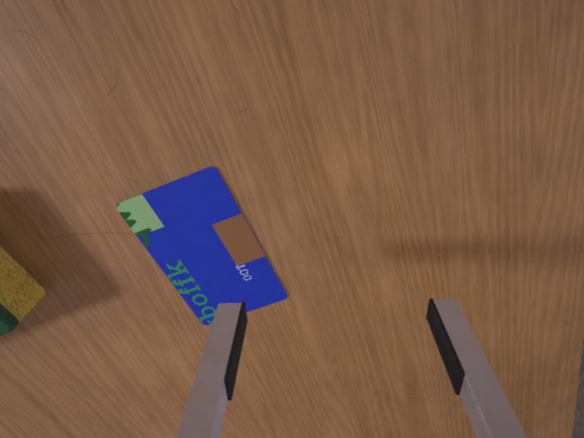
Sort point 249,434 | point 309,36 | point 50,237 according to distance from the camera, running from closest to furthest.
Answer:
point 309,36 < point 50,237 < point 249,434

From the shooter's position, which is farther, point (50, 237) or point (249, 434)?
point (249, 434)

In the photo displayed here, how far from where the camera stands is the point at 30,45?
156 millimetres

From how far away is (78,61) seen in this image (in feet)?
0.518

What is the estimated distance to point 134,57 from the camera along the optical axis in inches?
6.16

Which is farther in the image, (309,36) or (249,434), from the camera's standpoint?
(249,434)

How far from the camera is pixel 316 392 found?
255mm

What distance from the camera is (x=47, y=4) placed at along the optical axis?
0.149 m

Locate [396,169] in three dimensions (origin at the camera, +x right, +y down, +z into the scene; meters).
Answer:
(0.050, -0.024, 0.176)

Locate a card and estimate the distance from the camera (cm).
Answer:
(203, 244), 19.8 cm

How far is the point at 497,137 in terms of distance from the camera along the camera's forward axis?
0.550 ft

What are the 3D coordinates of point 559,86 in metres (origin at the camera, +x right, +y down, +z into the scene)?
(0.117, -0.058, 0.156)

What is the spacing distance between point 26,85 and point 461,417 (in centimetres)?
32.4

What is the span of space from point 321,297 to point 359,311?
0.025 m

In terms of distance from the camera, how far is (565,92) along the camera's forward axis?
15.7 centimetres

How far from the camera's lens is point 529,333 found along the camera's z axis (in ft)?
0.745

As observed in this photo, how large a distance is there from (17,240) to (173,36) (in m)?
0.131

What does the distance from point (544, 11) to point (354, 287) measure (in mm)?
153
